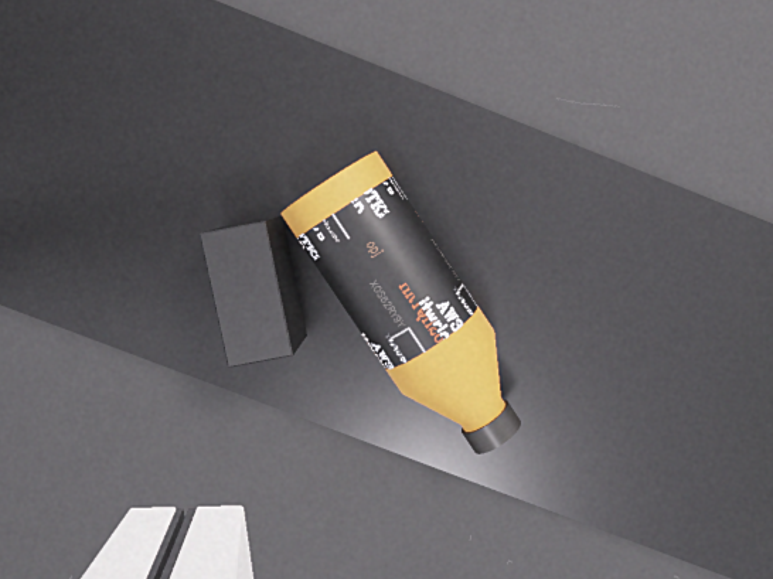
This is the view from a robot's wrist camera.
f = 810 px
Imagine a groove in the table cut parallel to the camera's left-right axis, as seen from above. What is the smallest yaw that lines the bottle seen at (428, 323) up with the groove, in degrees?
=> About 56°
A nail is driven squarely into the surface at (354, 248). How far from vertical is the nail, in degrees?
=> About 8°
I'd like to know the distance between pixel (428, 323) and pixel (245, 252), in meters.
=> About 0.10 m
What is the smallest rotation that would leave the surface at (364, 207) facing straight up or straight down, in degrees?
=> About 22°
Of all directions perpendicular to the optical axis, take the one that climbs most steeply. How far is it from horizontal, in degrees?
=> About 9°
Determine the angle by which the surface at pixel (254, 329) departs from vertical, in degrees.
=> About 90°
